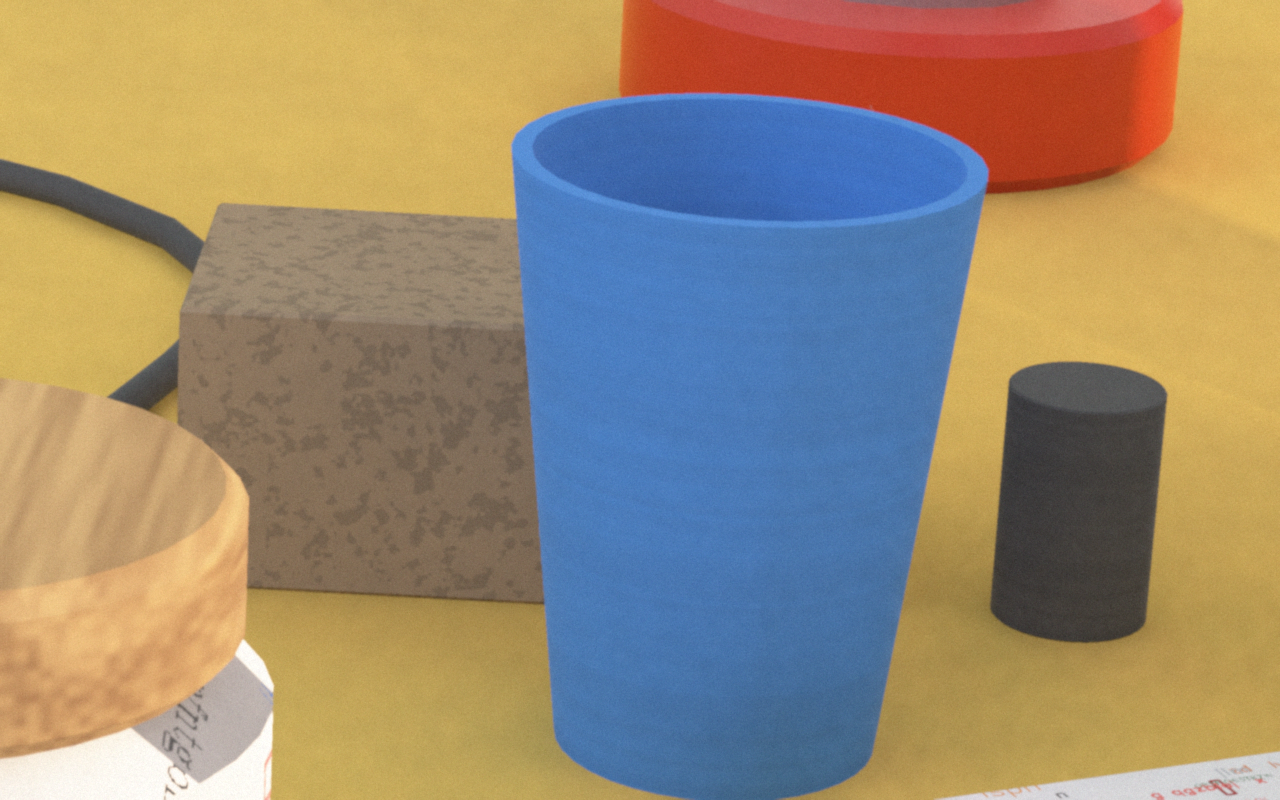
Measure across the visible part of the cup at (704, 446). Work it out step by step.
Actual size ≈ 5.8 cm
Opposite edges: (533, 446), (933, 446)
Size in the image = 933 - 533 = 400 px
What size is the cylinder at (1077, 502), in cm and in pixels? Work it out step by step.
Actual size ≈ 4.5 cm
Opposite edges: (1066, 641), (1090, 362)
Size in the image = √((1090 - 1066)² + (641 - 362)²) = 280 px
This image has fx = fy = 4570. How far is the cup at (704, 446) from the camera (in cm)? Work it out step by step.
Distance from the camera = focal length × actual size / size in the image = 4570 × 5.8 / 400 = 66.3 cm
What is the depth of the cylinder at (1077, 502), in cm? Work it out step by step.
Distance from the camera = focal length × actual size / size in the image = 4570 × 4.5 / 280 = 73.4 cm
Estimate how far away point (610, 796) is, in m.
0.664
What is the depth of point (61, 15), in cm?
107.0
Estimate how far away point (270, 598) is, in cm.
73.0
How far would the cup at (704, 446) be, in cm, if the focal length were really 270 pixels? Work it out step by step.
Distance from the camera = focal length × actual size / size in the image = 270 × 5.8 / 400 = 3.9 cm
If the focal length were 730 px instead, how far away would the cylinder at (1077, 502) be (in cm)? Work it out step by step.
Distance from the camera = focal length × actual size / size in the image = 730 × 4.5 / 280 = 11.7 cm
